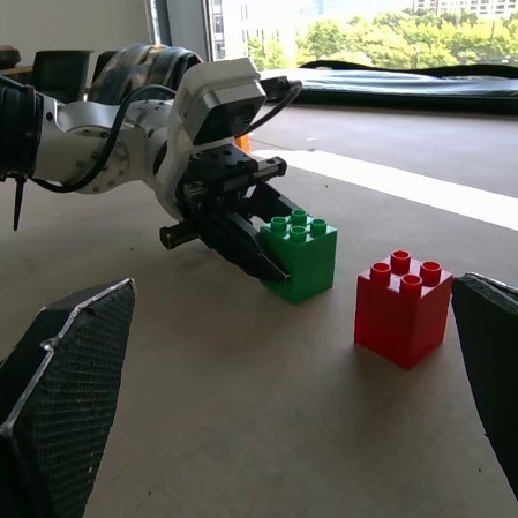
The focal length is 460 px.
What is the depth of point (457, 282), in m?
0.096
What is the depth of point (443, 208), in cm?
35.1
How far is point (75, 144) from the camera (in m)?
0.305
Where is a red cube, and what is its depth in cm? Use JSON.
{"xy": [404, 293], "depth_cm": 18.5}
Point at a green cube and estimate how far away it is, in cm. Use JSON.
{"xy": [299, 240], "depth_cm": 24.2}
